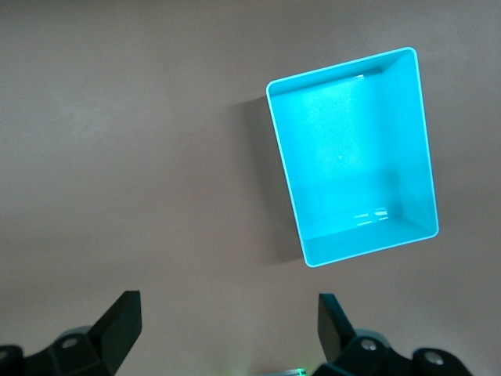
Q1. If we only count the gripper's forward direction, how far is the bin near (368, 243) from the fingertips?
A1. About 37.9 cm.

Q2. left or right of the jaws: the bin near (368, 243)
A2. Right.

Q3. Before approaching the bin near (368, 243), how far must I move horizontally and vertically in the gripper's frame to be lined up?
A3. 22.6 cm right; 8.3 cm down.

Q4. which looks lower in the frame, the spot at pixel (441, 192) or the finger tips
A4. The finger tips.

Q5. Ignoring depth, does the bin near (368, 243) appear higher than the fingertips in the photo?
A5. Yes.

